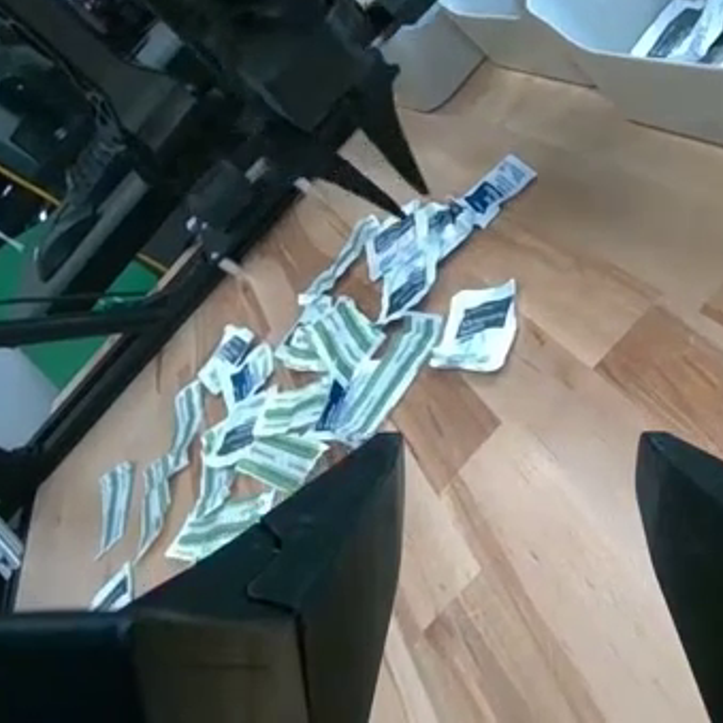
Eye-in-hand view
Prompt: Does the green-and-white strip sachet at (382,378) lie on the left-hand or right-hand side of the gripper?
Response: left

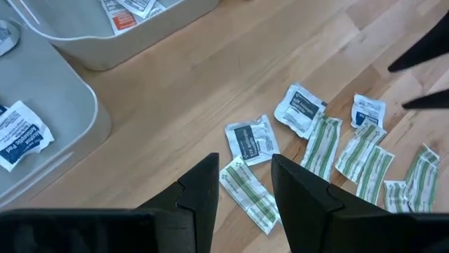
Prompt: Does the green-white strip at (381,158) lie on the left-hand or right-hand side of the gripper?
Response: right

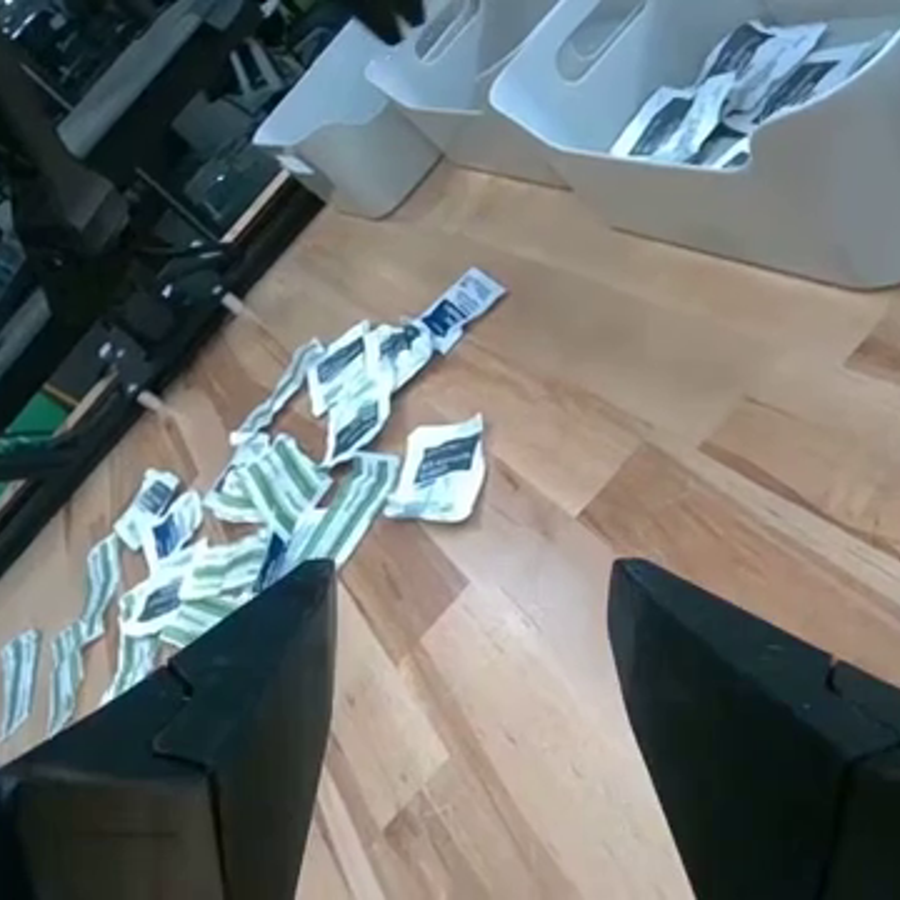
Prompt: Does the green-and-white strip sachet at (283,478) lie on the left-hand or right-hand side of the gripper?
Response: left

